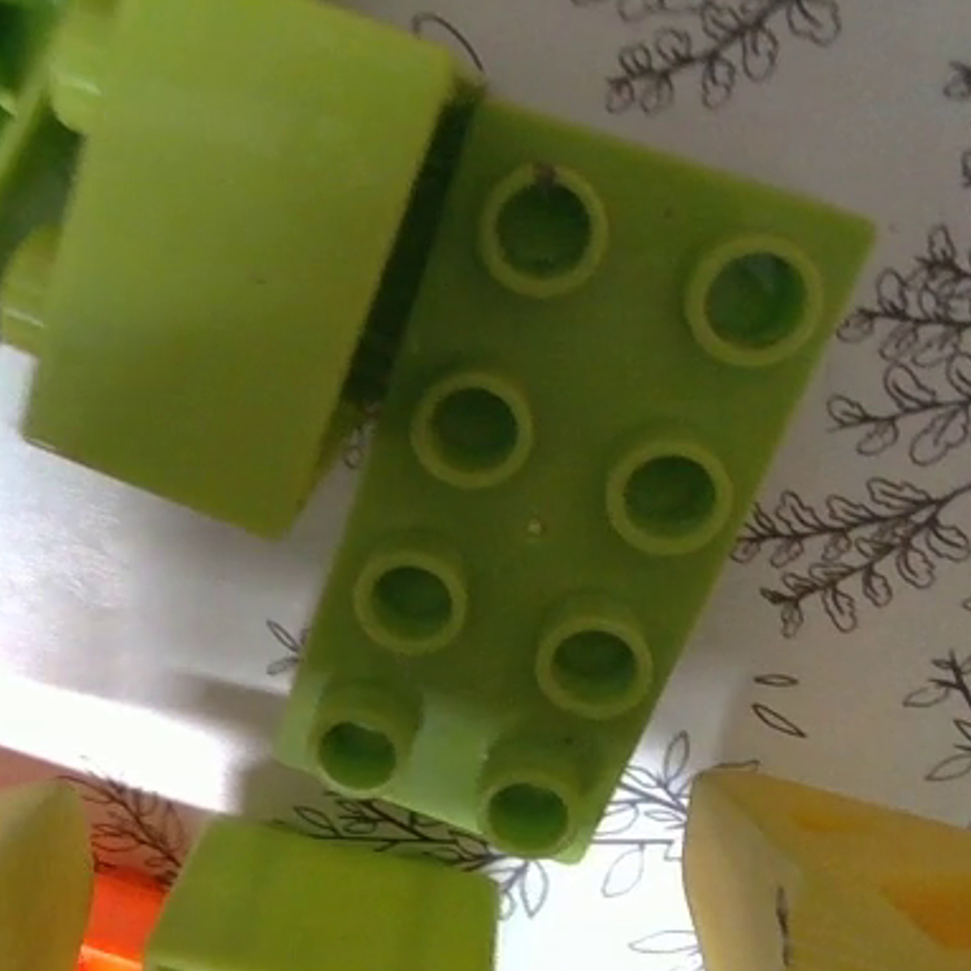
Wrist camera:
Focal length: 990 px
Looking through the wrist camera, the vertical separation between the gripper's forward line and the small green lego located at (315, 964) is 8 mm down.
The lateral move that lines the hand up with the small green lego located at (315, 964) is 7 mm left.
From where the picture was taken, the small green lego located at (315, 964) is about 88 mm away.
